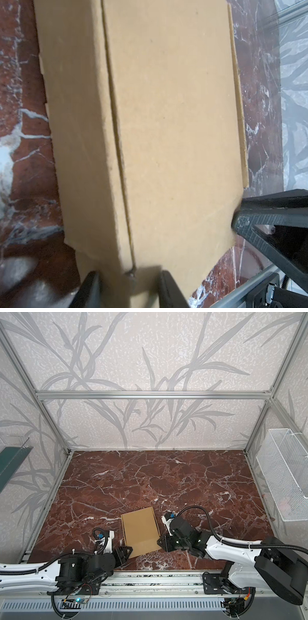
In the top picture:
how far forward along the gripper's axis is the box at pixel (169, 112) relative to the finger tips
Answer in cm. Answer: The box at pixel (169, 112) is 4.1cm ahead.
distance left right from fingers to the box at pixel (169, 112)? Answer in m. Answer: Best guess: 0.022m to the right.
